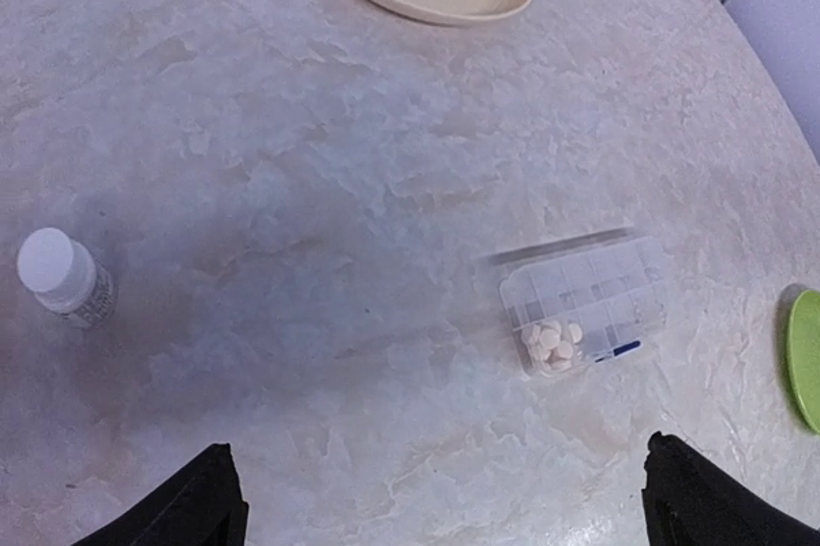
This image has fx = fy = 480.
In your own frame, how far and which ways do you need to move to touch the white cap at x=60, y=276 (metres)? No need to be exact. Use signs: + is right and up and forward.
[-0.15, 0.00, 0.07]
Compared with the jaws, is the pills at x=551, y=343 on the left or the right?
right
Ignoring left-right and up-down, how far ahead of the fingers along the tool axis is the pills at x=551, y=343 (metres)? No need to be exact.
0.16
